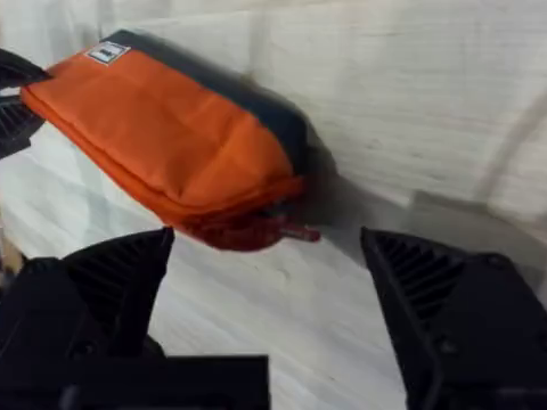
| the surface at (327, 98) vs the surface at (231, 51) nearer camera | the surface at (327, 98) |
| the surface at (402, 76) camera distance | 19.6 centimetres |
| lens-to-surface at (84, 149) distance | 23.7 centimetres |
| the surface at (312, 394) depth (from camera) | 30.2 centimetres |
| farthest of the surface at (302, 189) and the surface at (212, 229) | the surface at (302, 189) |
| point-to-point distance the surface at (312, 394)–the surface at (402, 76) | 22.6 centimetres |
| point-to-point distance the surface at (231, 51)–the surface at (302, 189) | 10.2 centimetres |
